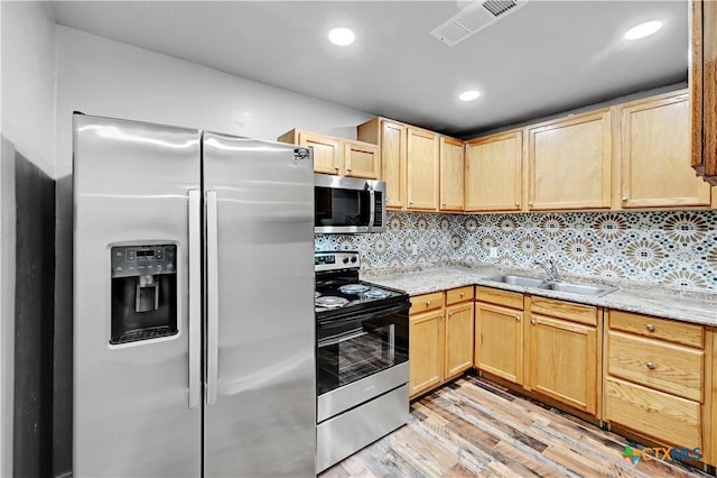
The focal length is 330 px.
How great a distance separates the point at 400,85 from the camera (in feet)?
7.98

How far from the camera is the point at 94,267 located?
1.23 m

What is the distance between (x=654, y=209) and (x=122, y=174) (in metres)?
3.15

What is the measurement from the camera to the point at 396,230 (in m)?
3.24

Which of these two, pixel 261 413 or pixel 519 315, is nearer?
pixel 261 413

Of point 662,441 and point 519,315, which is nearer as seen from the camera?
point 662,441

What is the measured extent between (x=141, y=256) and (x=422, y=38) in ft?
5.91

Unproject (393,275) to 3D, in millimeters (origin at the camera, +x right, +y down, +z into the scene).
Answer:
(341, 352, 3143)

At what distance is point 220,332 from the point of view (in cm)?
146

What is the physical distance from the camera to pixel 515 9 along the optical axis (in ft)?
5.14

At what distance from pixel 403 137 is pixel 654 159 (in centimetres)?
179

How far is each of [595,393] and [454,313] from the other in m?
1.05

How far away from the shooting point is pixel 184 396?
1.39m

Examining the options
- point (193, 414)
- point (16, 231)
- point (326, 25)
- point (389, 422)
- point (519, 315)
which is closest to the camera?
point (16, 231)

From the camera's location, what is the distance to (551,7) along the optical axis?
1.56 metres

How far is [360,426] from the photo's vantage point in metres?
2.02

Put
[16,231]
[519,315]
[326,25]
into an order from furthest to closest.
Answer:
[519,315]
[326,25]
[16,231]

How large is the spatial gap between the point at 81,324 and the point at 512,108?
3.29 m

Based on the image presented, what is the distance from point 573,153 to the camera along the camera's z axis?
8.67 ft

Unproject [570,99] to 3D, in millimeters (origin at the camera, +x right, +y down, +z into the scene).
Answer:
(1747, -1148, 2676)

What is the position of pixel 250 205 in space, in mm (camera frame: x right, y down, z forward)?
(-509, -156, 1530)

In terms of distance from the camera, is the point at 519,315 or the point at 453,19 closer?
the point at 453,19

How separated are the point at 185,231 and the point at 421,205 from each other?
2.09 m
